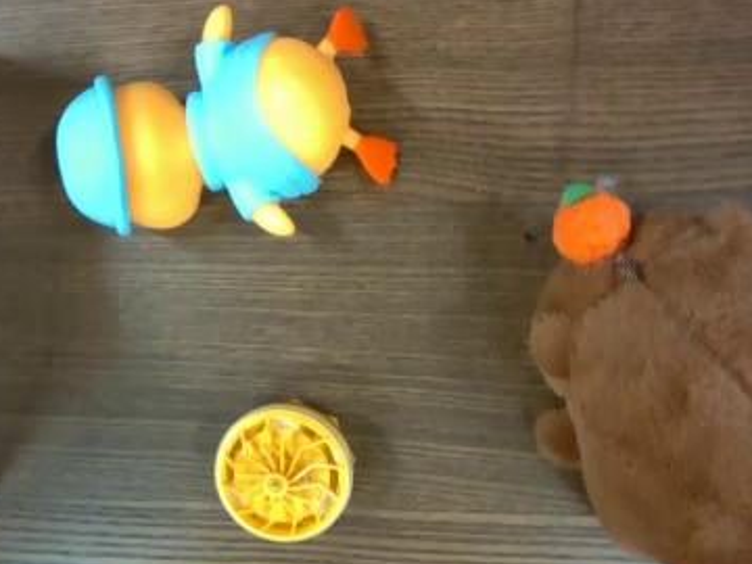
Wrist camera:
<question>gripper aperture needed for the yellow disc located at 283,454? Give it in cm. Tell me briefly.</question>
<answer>Maybe 5.1 centimetres.</answer>
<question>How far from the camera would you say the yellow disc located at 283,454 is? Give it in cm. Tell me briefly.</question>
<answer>Looks like 24.9 centimetres.</answer>
